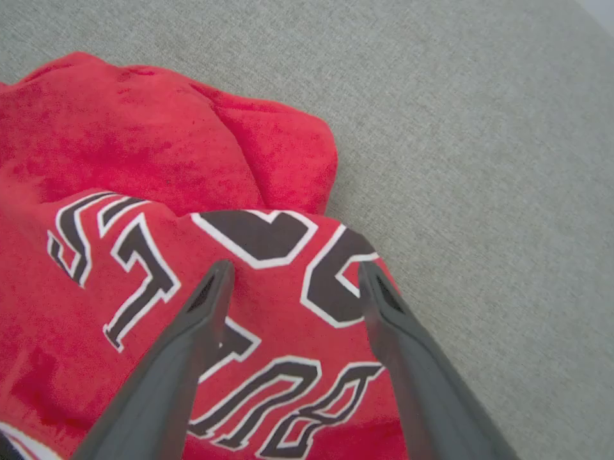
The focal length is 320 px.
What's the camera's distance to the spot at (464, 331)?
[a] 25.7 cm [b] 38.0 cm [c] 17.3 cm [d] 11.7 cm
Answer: [c]
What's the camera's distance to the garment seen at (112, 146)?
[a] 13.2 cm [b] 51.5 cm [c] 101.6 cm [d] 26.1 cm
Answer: [a]
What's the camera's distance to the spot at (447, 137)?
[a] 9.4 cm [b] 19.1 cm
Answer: [b]
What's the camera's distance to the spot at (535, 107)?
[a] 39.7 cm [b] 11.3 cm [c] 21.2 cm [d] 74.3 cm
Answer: [c]
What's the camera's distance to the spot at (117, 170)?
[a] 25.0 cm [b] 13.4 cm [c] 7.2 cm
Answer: [b]
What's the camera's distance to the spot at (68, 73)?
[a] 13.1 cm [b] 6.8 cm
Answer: [a]
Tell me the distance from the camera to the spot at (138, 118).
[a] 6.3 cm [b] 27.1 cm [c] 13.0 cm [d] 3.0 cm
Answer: [c]
